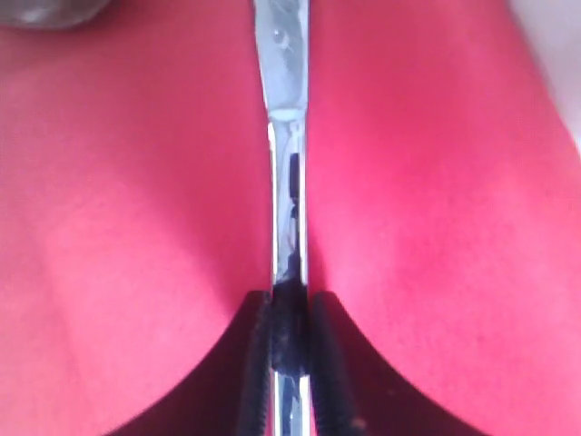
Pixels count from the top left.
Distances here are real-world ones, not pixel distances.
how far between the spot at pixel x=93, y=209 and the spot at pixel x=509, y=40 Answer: Around 0.114 m.
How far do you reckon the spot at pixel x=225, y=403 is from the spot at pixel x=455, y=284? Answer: About 0.071 m, straight-line.
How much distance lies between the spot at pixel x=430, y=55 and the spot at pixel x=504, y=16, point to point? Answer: That's roughly 0.019 m.
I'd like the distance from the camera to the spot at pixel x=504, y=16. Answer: It's roughly 0.107 m from the lens.
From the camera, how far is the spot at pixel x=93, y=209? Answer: Depth: 0.122 m.
